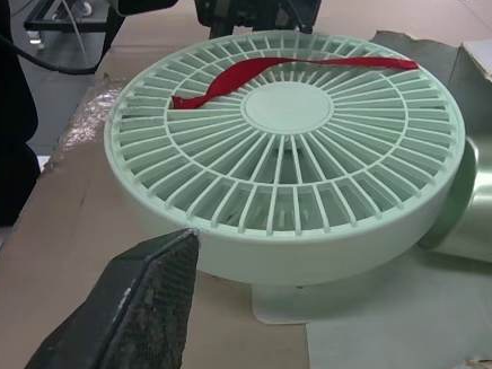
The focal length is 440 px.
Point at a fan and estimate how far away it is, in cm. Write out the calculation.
Location: (309, 174)
Edges: (108, 158), (460, 158)
Span in the image = 460 − 108 = 352 px
True span ≈ 12.3 cm
Distance = focal length × true span ÷ span in the image = 440 × 12.3 ÷ 352 = 15.4 cm
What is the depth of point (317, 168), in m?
0.151
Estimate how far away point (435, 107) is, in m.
0.177
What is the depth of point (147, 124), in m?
0.170
